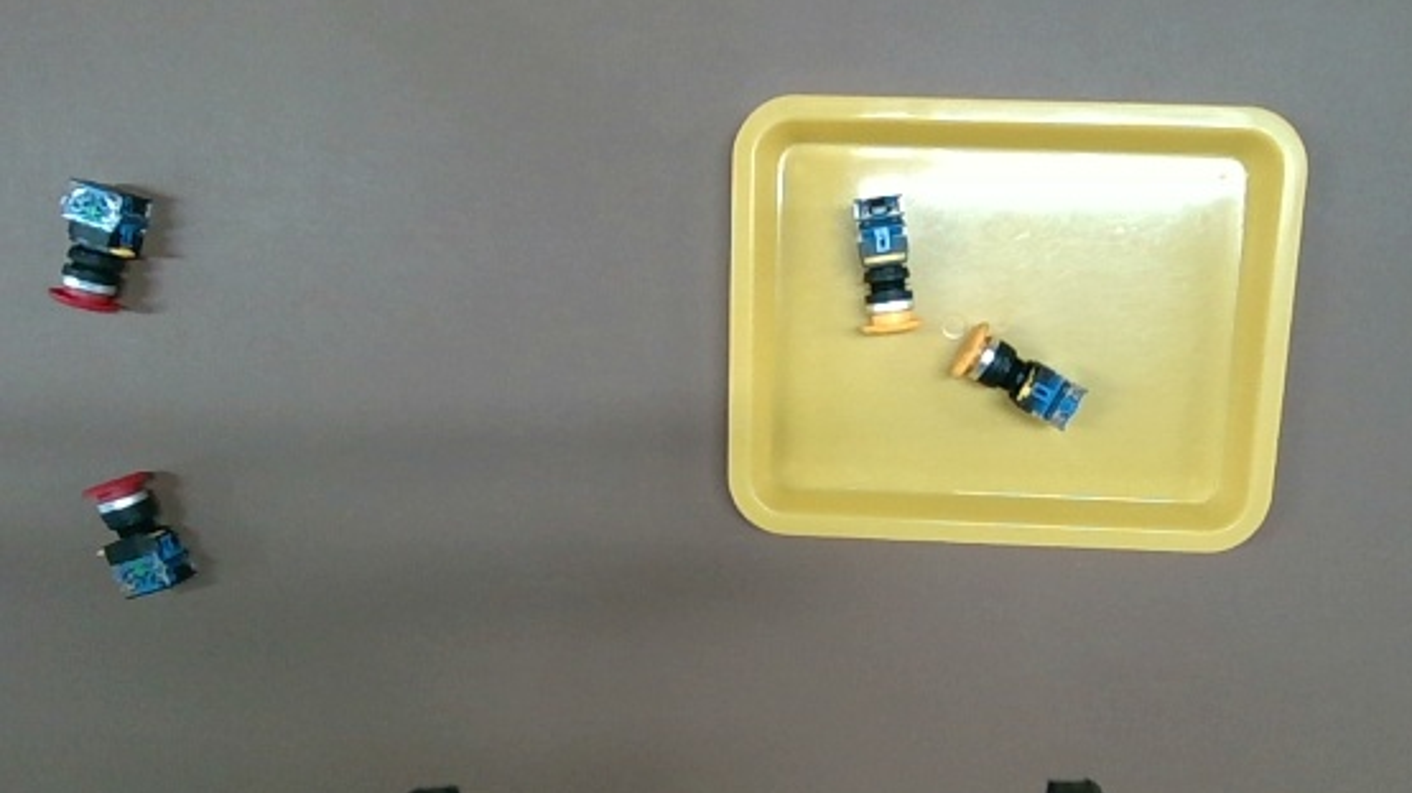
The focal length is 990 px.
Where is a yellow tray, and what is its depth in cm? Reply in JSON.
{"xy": [1117, 235], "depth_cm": 60.4}
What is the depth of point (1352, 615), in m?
0.631
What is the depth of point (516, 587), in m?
0.662
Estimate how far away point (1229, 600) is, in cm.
63.4
